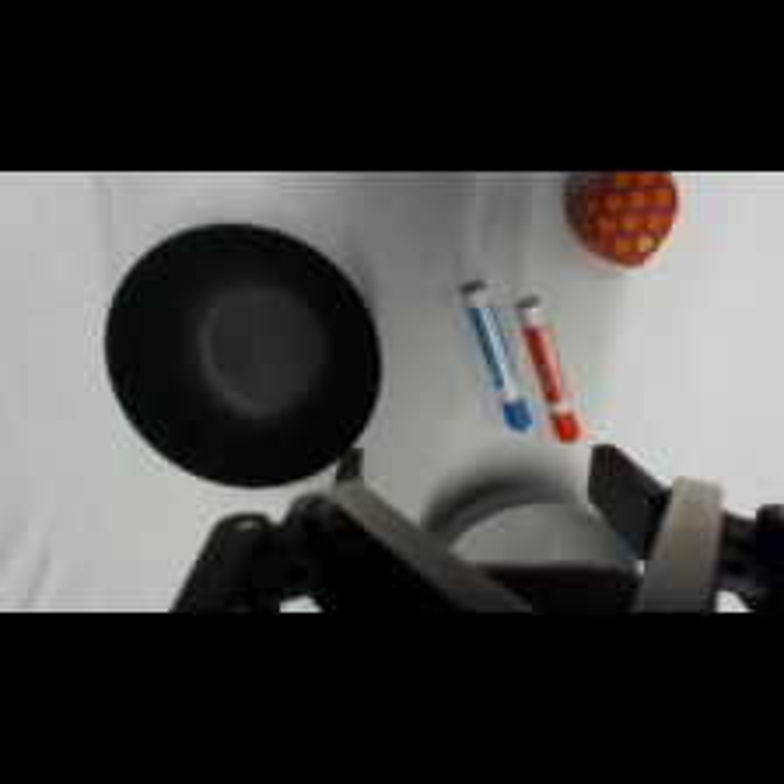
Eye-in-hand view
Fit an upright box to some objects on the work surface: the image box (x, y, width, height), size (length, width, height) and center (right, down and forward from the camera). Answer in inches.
black bowl: [105, 224, 277, 262], [6.7, 6.6, 2.2], [-3.7, -0.9, 11.9] in

